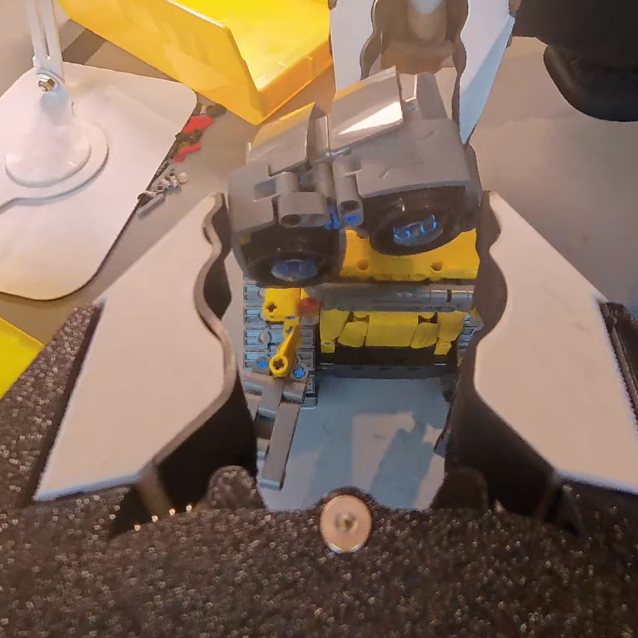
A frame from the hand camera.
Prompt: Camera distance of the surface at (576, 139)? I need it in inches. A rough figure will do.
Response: 14 in or so.

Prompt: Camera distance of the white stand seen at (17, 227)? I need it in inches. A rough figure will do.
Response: 13 in or so.

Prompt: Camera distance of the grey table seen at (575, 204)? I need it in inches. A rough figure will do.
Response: 13 in or so.

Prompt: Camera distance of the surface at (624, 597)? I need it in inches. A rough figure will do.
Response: 2 in or so.

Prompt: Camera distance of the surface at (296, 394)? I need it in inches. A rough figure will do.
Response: 8 in or so.

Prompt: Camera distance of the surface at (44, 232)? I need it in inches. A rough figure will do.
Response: 13 in or so.

